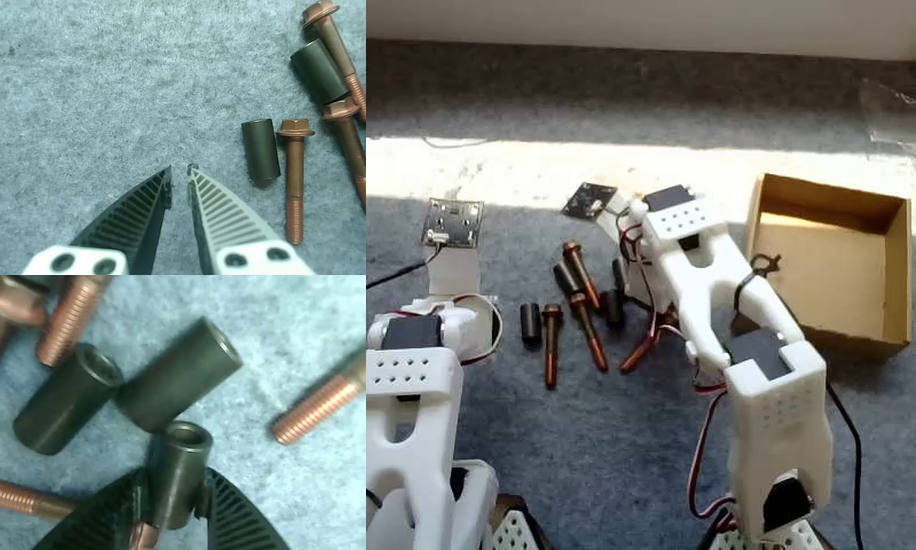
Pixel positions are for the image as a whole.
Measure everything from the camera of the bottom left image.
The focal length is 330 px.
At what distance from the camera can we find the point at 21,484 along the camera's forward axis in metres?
0.123

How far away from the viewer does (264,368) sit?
4.02 inches

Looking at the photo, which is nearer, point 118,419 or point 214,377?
point 214,377

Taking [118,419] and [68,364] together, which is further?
[118,419]

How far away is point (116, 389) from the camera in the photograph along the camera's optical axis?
9.4 cm

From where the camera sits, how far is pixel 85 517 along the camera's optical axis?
0.094m

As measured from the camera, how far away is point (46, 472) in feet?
0.396

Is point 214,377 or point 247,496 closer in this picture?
point 214,377

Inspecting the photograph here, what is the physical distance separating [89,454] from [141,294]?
58 mm

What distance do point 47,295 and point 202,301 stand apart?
4.3 cm

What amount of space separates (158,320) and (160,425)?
3.1 cm

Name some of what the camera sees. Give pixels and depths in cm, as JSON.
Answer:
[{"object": "bolt", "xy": [15, 497], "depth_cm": 11.7}, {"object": "dark sleeve", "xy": [181, 459], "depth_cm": 9.6}, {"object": "short loose sleeve", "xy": [65, 410], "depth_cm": 9.3}, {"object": "long loose sleeve", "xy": [178, 377], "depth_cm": 8.8}]

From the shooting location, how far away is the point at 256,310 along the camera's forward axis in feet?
0.311

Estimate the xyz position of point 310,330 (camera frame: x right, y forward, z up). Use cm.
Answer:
(3.7, 9.7, 2.4)

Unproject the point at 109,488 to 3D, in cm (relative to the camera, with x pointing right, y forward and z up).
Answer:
(-2.4, 10.6, -2.5)

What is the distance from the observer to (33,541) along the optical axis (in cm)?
13.6

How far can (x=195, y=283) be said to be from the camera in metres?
0.092

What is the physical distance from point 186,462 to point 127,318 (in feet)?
0.151
